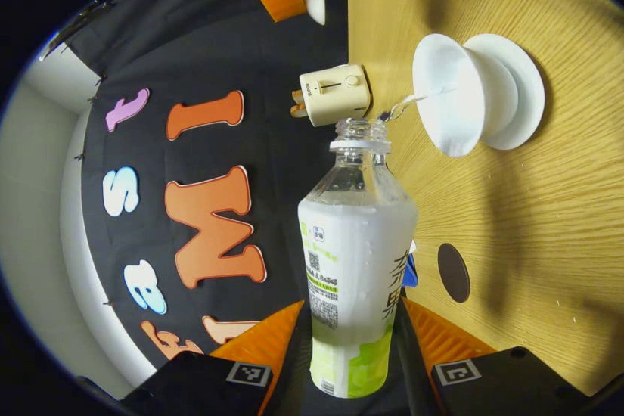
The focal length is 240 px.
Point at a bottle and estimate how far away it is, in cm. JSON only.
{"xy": [355, 258], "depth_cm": 9.2}
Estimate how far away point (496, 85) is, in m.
0.085
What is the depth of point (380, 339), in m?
0.109
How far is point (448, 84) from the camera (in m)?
0.124
